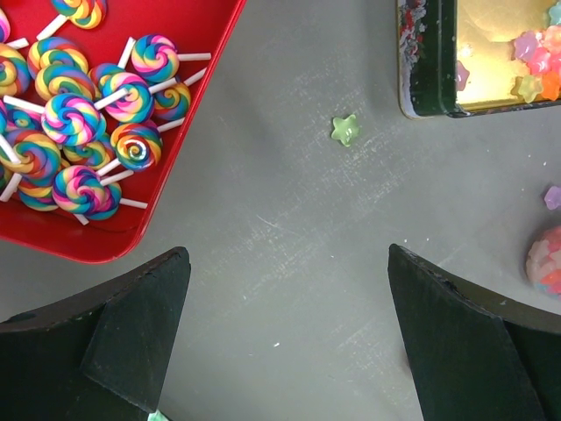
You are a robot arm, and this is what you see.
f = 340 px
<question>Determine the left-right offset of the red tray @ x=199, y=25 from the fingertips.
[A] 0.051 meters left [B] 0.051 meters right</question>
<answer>[A]</answer>
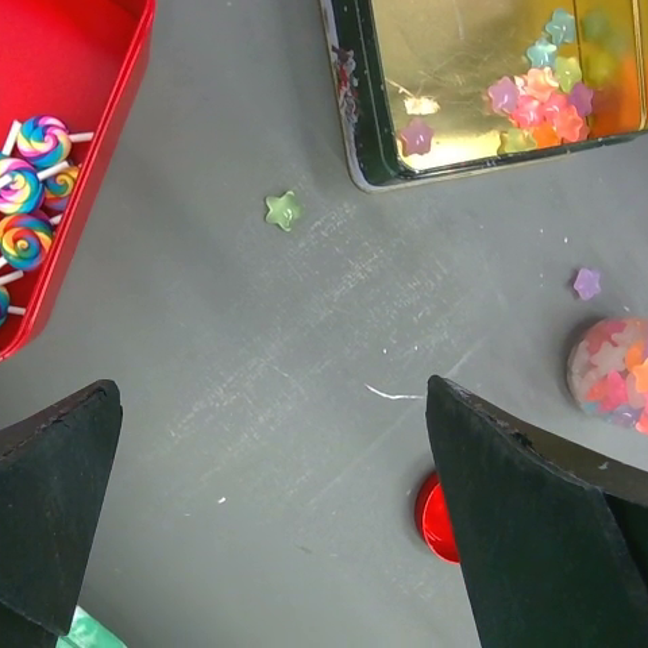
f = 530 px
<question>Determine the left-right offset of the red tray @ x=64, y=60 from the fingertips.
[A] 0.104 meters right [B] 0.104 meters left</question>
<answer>[B]</answer>
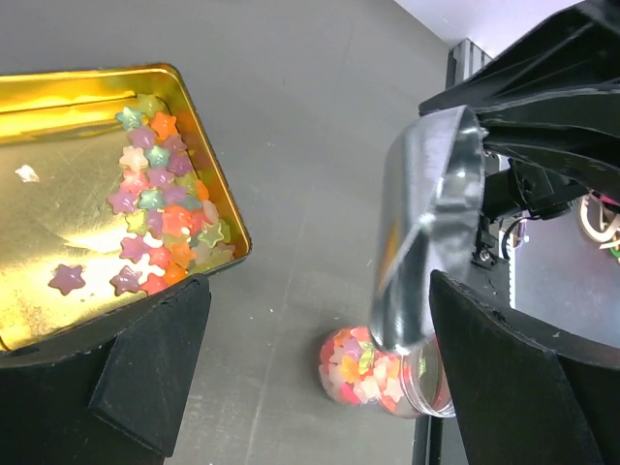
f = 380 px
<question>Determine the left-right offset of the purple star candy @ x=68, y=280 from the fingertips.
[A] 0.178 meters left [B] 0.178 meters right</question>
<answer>[A]</answer>
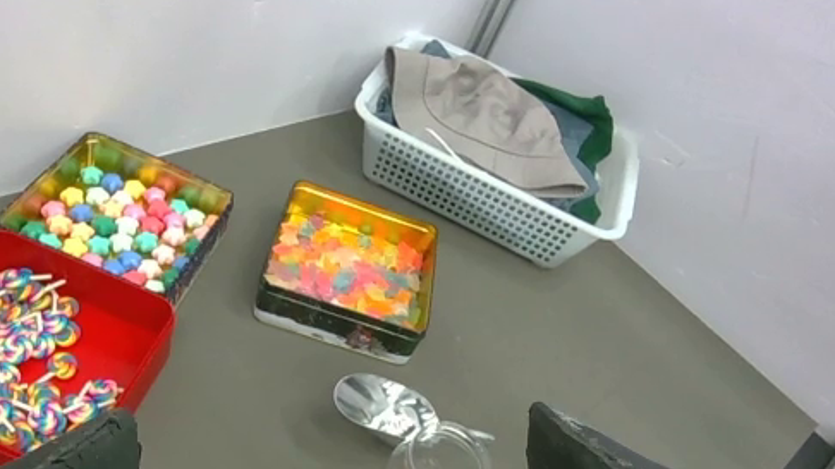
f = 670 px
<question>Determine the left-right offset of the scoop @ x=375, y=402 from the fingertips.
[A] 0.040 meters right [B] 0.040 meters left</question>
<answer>[A]</answer>
